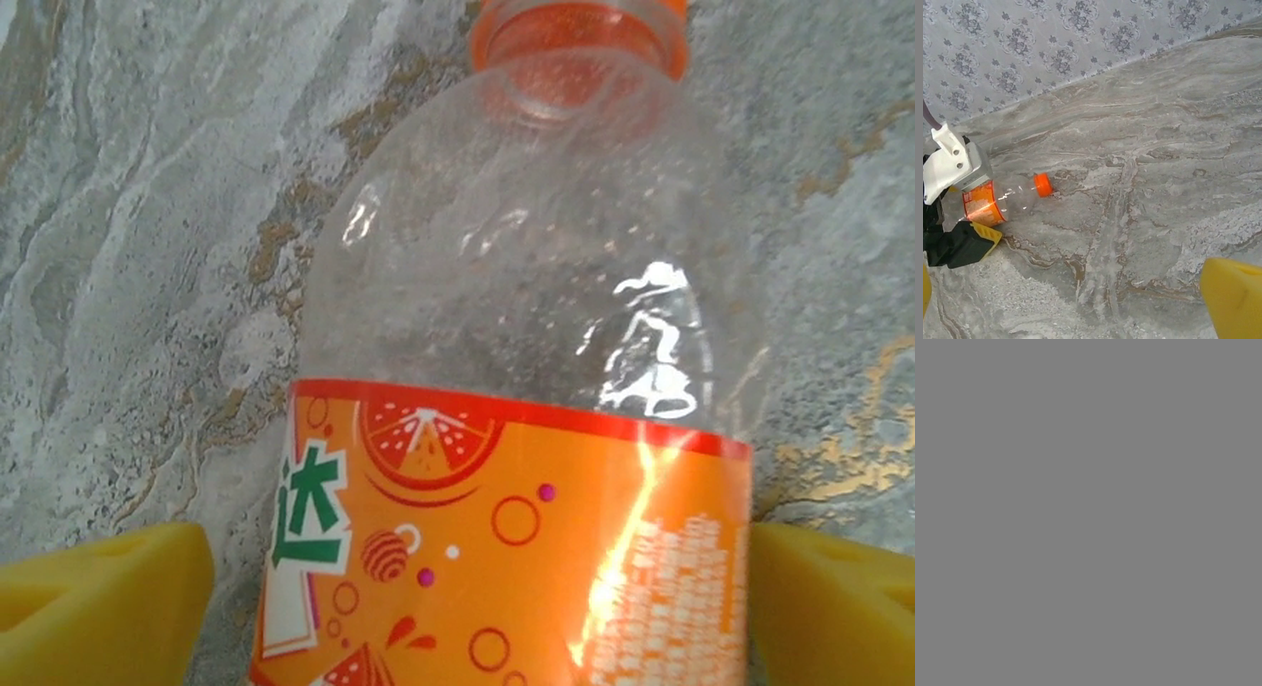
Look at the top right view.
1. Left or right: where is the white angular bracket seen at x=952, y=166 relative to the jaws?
left
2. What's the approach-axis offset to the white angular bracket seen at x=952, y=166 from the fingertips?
7.5in
